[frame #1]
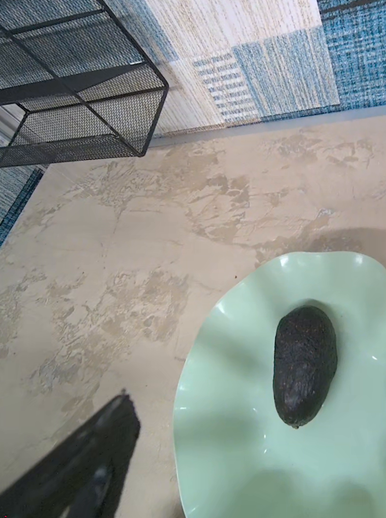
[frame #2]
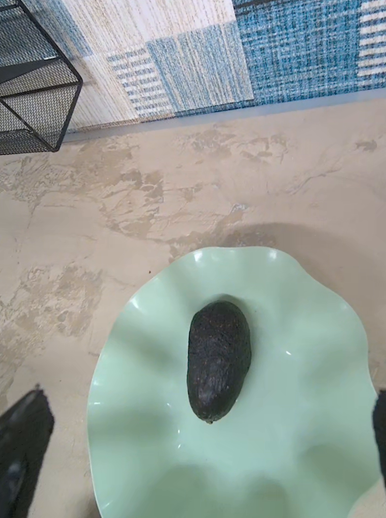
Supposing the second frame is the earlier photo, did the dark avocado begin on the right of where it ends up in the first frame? No
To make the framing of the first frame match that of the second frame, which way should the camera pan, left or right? Right
